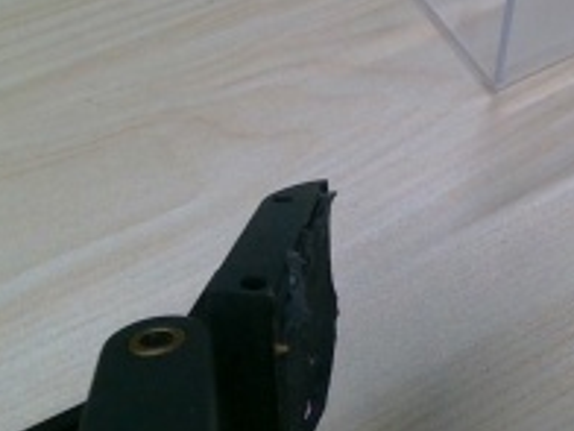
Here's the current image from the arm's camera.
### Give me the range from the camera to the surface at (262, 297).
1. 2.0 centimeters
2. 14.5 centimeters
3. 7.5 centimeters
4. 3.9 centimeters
3. 7.5 centimeters

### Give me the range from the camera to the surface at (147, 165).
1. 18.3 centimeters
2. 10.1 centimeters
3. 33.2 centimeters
1. 18.3 centimeters

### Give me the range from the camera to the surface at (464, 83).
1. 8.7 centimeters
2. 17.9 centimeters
2. 17.9 centimeters

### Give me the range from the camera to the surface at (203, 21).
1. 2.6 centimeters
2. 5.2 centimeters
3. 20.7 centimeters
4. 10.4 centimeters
3. 20.7 centimeters

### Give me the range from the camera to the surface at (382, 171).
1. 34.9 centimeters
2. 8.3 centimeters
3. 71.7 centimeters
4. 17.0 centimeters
4. 17.0 centimeters

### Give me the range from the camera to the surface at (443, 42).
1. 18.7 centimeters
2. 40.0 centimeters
1. 18.7 centimeters

